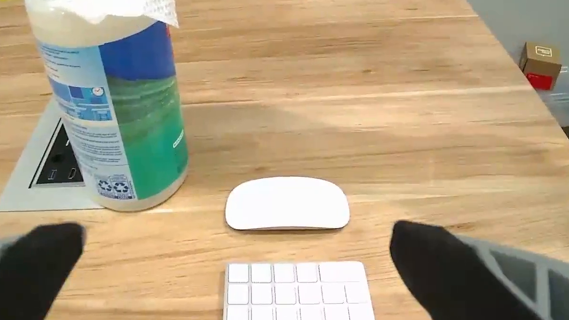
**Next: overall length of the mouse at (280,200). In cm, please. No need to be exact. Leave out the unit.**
11

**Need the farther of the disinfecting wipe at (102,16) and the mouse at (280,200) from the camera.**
mouse

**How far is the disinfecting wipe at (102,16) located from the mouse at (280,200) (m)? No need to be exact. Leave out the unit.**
0.23

